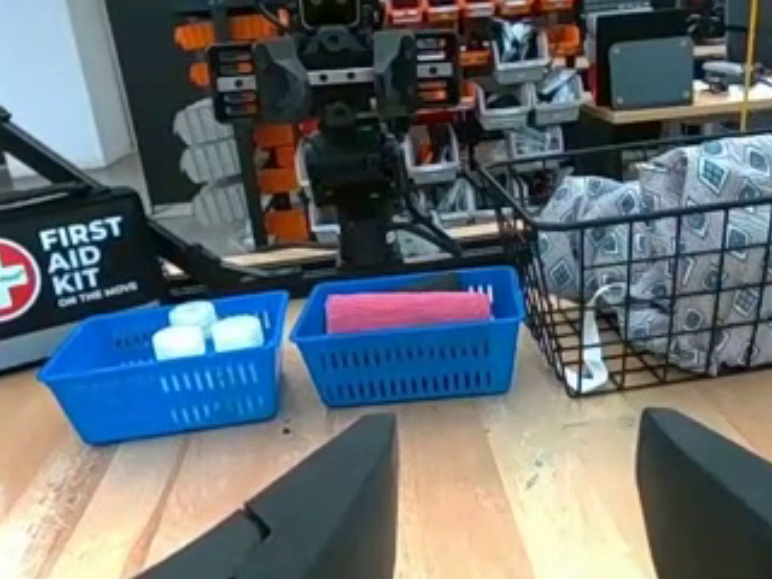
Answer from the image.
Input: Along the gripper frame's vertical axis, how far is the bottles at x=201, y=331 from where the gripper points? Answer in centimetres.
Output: 14.1 centimetres down
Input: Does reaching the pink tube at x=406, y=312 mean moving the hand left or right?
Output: left
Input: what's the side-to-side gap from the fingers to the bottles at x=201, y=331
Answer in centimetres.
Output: 17.2 centimetres left
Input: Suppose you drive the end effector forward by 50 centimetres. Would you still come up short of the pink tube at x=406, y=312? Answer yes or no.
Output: no
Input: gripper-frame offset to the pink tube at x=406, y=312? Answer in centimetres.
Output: 3.5 centimetres left, 12.3 centimetres down and 37.4 centimetres forward
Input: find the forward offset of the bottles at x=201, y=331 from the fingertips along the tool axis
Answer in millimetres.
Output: 385 millimetres
